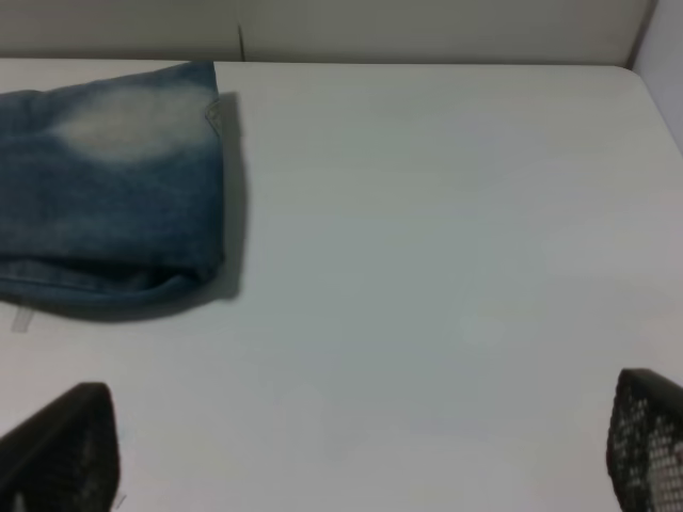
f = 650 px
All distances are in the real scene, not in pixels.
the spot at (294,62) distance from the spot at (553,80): 27.7 centimetres
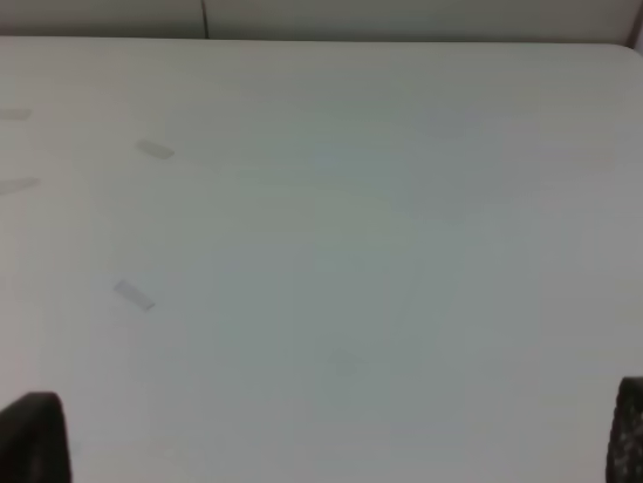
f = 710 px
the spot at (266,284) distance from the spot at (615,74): 41.4 centimetres
